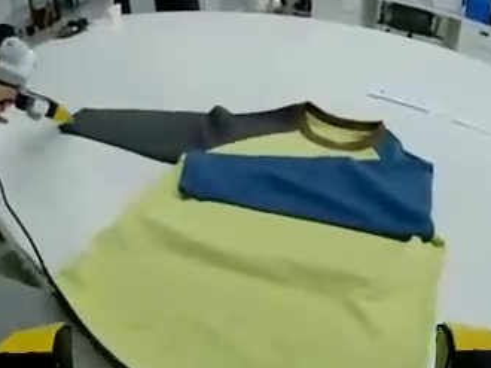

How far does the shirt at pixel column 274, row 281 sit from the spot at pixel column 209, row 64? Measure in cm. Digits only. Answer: 59.0
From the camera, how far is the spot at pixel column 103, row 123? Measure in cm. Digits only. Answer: 53.7
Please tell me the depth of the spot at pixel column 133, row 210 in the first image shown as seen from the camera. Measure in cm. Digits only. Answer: 35.4
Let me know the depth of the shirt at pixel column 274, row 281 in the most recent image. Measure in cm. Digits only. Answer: 28.7
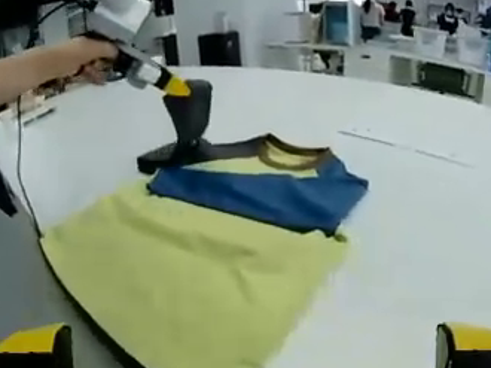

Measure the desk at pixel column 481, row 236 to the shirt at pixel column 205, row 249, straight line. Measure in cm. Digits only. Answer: 36.5
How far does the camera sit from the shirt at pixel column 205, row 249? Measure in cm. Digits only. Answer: 36.5
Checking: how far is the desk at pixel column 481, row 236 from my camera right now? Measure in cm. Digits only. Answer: 33.3
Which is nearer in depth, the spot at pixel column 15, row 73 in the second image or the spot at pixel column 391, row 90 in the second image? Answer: spot at pixel column 15, row 73 in the second image
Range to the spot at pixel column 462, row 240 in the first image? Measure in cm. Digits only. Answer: 30.2
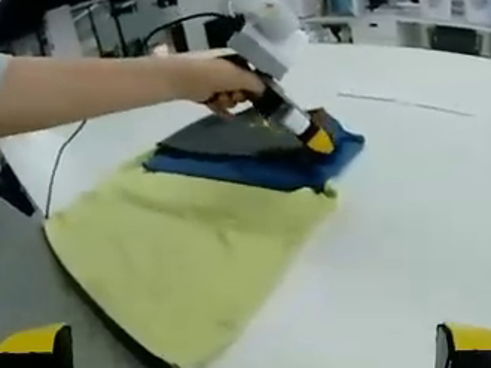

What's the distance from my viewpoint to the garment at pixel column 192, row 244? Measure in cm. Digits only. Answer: 32.8
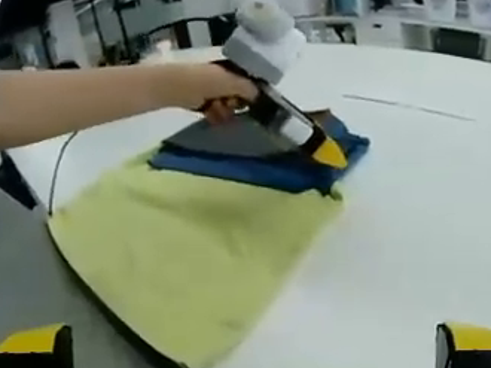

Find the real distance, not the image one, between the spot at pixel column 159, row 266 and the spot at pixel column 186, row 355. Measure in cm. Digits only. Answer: 11.5
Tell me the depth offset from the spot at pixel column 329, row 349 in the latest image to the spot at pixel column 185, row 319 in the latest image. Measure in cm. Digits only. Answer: 4.2
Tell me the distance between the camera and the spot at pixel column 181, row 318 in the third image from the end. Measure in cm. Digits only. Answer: 28.1
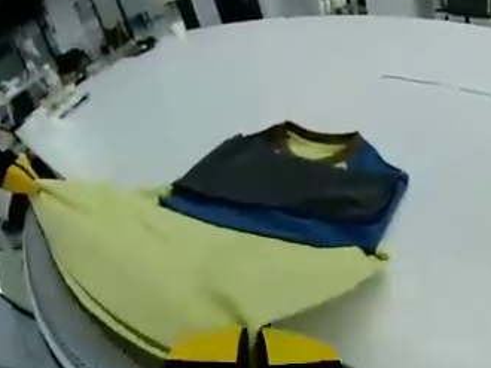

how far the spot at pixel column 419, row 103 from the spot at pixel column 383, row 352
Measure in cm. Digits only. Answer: 45.3
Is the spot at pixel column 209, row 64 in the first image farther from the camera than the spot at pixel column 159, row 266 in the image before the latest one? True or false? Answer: true
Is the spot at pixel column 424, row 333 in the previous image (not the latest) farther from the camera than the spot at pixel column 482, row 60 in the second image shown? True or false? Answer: false
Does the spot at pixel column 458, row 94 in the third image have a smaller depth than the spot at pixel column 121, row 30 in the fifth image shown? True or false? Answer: true
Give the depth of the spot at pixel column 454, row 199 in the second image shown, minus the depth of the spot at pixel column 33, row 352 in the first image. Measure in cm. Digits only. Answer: 34.2
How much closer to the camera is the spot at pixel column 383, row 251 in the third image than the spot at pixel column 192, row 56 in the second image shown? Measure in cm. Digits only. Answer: 309.6
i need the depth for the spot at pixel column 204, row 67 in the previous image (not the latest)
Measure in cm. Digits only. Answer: 28.6
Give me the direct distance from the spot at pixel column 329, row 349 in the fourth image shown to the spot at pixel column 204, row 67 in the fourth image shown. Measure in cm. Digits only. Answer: 26.7
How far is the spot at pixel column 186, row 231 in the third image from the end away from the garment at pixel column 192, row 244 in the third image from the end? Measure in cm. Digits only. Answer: 2.4
